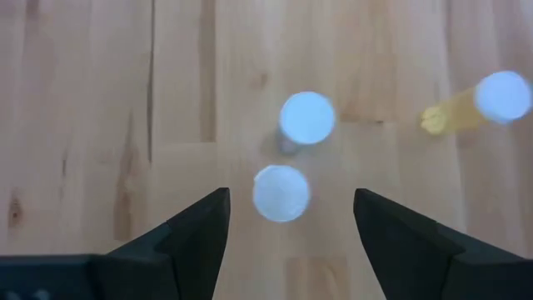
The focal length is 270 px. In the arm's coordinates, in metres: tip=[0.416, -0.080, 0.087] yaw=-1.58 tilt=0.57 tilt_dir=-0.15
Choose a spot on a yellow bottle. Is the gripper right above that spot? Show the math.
Yellow bottle: pixel (496, 101)
Going straight down, the gripper lands at: (288, 200)
Offset right in the image ≈ 0.111 m
Offset up in the image ≈ 0.050 m
Image right, in the arm's axes = (cos(yaw), sin(yaw)) = (cos(-1.58), sin(-1.58)) = (-0.009, -1.000)
Image up, in the arm's axes = (-sin(yaw), cos(yaw)) = (1.000, -0.009)
Move = offset right * image right + offset up * image up = 0.111 * (-0.009, -1.000) + 0.050 * (1.000, -0.009) = (0.049, -0.111) m
Target = tip + move = (0.416, -0.080) + (0.049, -0.111) = (0.465, -0.191) m
Distance to move = sqrt(0.049^2 + (-0.111)^2) = 0.121 m
Lined up (within 0.02 m)? 0.121 >= 0.02, so no
